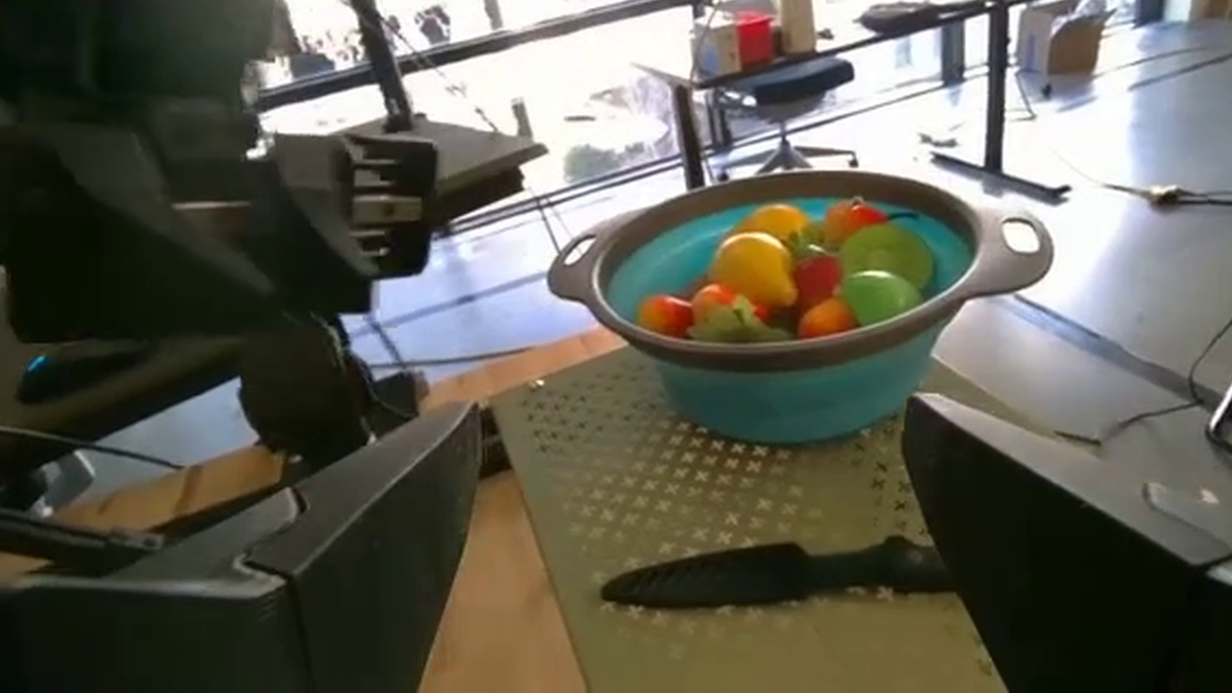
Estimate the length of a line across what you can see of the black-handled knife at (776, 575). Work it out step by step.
Actual span ≈ 2.2 cm
Endpoints: (774, 545), (778, 602)
Span in the image = √((778 - 774)² + (602 - 545)²) = 57 px
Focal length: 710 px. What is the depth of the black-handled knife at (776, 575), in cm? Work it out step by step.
Depth = focal length × actual span / span in the image = 710 × 2.2 / 57 = 27.4 cm
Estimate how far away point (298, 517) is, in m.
0.066
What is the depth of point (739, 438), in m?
0.347
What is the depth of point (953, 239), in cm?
35.7
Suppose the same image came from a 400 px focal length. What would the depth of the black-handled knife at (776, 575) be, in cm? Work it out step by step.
Depth = focal length × actual span / span in the image = 400 × 2.2 / 57 = 15.4 cm
